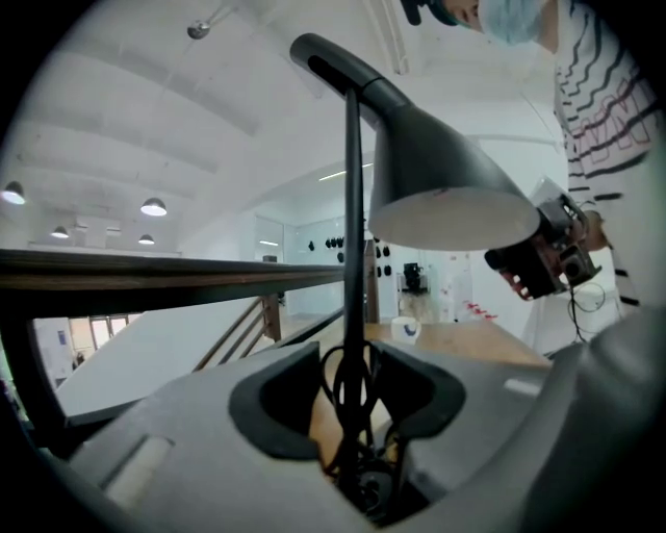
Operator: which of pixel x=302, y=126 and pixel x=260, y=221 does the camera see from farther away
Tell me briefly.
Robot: Out of pixel x=302, y=126 and pixel x=260, y=221, the one further from the camera is pixel x=260, y=221.
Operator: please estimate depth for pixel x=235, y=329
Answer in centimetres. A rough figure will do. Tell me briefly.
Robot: Along the camera's viewing axis, pixel x=235, y=329 is 176 cm out.
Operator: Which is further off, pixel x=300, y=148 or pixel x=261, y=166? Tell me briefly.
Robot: Between pixel x=300, y=148 and pixel x=261, y=166, the greater distance from the camera belongs to pixel x=261, y=166.
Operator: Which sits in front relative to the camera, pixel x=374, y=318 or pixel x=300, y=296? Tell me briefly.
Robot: Between pixel x=374, y=318 and pixel x=300, y=296, the one that comes first in depth is pixel x=374, y=318.
